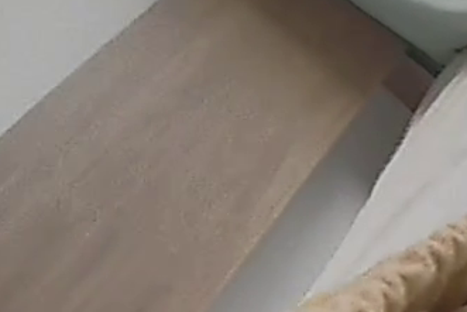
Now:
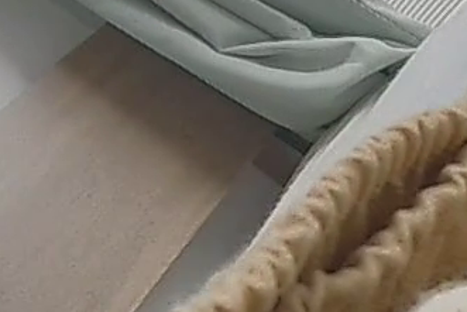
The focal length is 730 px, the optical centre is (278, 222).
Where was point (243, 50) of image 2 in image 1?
out of view
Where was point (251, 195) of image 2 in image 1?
[382, 114]
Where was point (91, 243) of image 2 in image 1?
[238, 143]
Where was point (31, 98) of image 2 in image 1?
out of view
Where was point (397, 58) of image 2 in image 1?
out of view
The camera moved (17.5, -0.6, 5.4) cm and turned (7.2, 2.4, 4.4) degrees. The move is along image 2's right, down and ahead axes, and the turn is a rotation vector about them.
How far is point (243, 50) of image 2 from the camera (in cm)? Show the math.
Same point in image 1: out of view, so can't triangulate
Depth by eye: about 119.2 cm
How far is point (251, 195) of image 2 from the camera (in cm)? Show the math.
Same point in image 1: (382, 114)
Lens distortion: small
Corrected for the turn = (382, 114) rotated by (-7.2, -2.4, -4.4) degrees = (345, 200)
Disparity in x = 345 - 251 = 94 px
Pixels from centre = 345 - 278 = 67 px
Depth = (focal length * move right - pixels from centre * move ahead) / disparity = (730 * 17.5 - 67 * 5.4) / 94 = (12775 - 361.8) / 94 = 12413.2 / 94 = 132.1 cm
